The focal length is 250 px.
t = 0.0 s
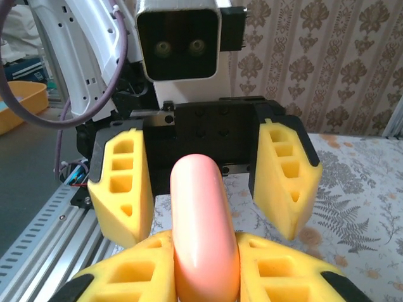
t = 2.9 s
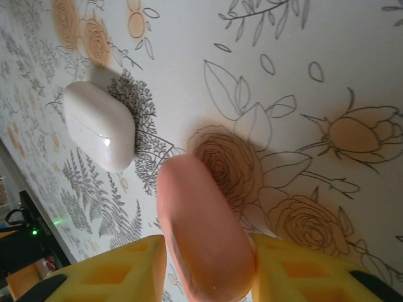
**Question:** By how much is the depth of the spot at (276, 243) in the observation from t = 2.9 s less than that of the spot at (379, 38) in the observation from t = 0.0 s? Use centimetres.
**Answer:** 54.3 centimeters

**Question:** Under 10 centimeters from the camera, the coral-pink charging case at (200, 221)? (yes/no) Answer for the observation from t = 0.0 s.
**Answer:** yes

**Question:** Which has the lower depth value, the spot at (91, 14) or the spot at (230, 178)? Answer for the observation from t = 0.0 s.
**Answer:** the spot at (91, 14)

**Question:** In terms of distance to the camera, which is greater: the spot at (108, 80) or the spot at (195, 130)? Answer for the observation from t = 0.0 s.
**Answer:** the spot at (108, 80)

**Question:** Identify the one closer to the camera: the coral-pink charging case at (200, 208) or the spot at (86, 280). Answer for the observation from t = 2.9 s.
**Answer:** the spot at (86, 280)

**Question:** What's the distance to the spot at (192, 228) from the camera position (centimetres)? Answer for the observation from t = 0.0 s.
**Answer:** ~7.7 centimeters

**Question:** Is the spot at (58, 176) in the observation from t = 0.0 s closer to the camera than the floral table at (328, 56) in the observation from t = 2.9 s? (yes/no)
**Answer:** no

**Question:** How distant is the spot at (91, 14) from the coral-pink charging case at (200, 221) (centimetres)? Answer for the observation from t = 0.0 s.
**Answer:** ~29.9 centimeters

